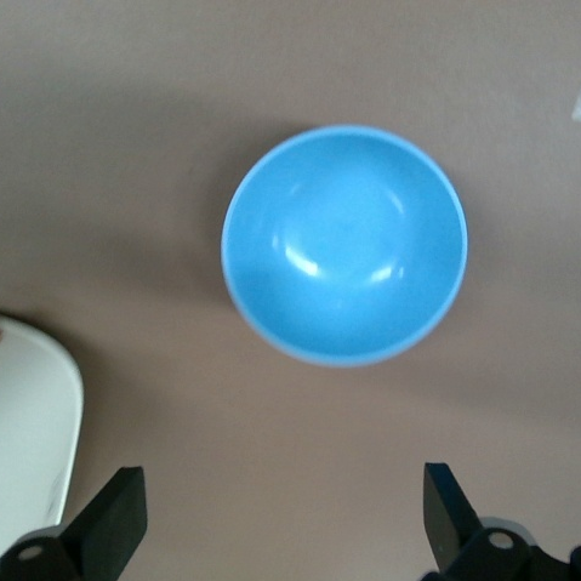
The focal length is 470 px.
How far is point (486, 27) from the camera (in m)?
0.27
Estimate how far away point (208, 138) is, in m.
0.29
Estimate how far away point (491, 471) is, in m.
0.38
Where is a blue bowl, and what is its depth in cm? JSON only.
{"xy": [343, 237], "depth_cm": 30.5}
